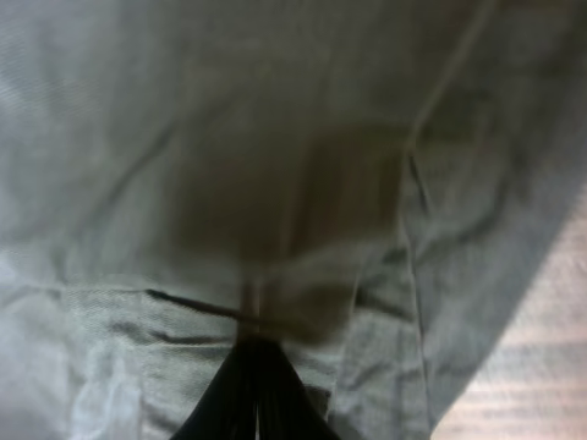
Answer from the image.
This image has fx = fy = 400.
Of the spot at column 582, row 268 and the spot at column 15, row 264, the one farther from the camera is the spot at column 15, row 264.
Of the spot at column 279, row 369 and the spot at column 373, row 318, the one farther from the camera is the spot at column 373, row 318.
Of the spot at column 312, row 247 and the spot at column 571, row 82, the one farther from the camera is the spot at column 312, row 247.
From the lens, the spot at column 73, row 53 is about 8.3 cm away.
